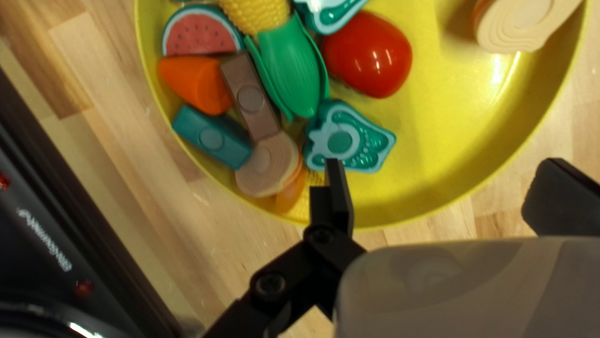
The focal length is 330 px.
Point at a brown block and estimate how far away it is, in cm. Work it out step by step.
Position in the image: (251, 97)
Endpoints: (232, 58), (267, 137)
Size in pixels = √((267 − 232)² + (137 − 58)²) = 86 px
Physical size ≈ 5.1 cm
Depth = focal length × physical size / size in pixels = 330 × 5.1 / 86 = 19.6 cm
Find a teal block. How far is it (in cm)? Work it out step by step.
Position in the image: (212, 135)
Endpoints: (179, 110), (249, 154)
Size in pixels = √((249 − 179)² + (154 − 110)²) = 83 px
Physical size ≈ 5.2 cm
Depth = focal length × physical size / size in pixels = 330 × 5.2 / 83 = 20.7 cm
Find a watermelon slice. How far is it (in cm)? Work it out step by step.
Position in the image: (201, 34)
Endpoints: (164, 31), (234, 27)
Size in pixels = √((234 − 164)² + (31 − 27)²) = 70 px
Physical size ≈ 4.2 cm
Depth = focal length × physical size / size in pixels = 330 × 4.2 / 70 = 19.8 cm
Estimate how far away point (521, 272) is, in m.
0.070
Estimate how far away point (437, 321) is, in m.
0.062
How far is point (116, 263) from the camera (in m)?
0.274
